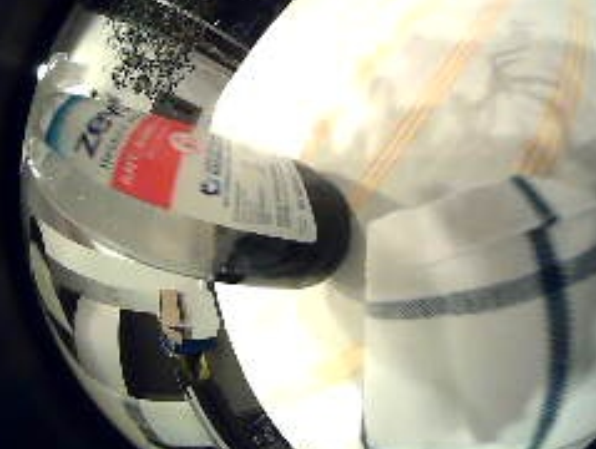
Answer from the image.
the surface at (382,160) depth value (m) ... 0.093
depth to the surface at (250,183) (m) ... 0.071
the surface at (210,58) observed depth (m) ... 2.053
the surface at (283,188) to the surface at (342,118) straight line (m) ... 0.086
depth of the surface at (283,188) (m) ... 0.079
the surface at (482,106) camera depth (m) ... 0.047
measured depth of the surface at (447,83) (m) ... 0.061
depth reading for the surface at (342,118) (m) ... 0.123
